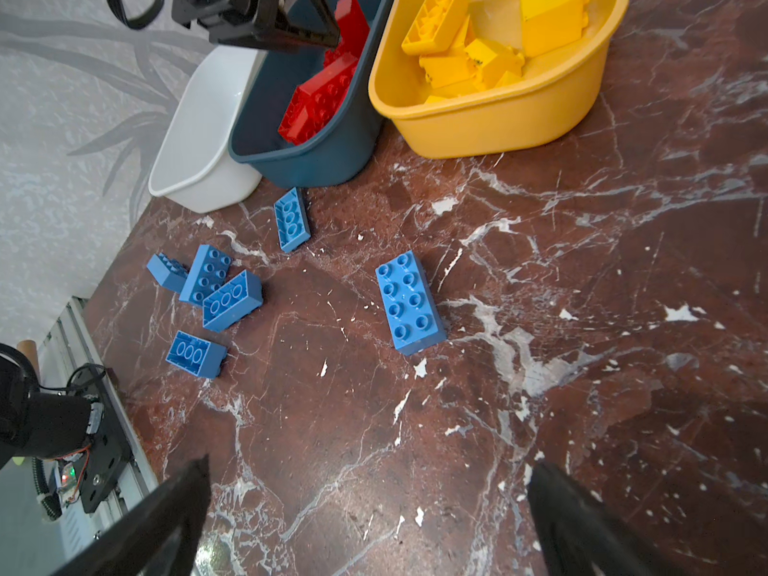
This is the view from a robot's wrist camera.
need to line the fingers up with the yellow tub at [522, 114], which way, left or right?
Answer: Confirmed: right.
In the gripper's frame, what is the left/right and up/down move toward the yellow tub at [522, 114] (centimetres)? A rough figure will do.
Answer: The gripper should go 10 cm to the right and 9 cm up.
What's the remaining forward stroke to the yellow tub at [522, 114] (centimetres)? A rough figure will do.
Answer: 17 cm or so.
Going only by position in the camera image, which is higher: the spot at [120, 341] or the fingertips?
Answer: The spot at [120, 341] is higher in the camera image.
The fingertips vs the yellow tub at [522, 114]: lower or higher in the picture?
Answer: The fingertips are lower in the picture.
